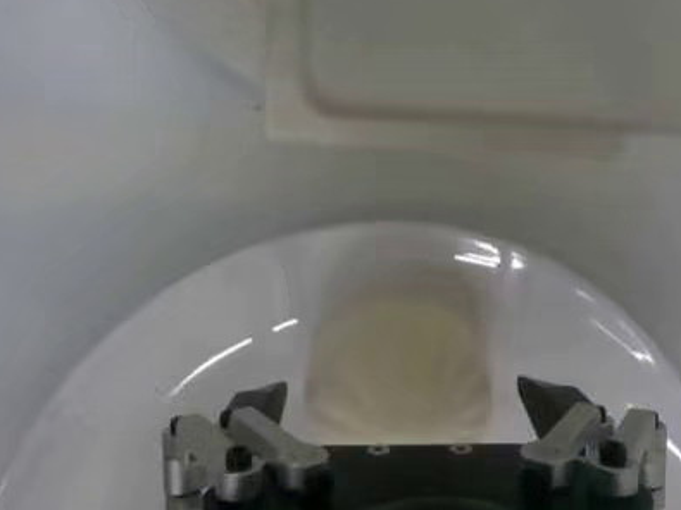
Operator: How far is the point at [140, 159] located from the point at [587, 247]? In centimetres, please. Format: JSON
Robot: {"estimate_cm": 20}
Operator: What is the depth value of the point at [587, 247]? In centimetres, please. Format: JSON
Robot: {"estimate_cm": 26}
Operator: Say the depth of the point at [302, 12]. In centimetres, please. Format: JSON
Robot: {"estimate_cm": 25}
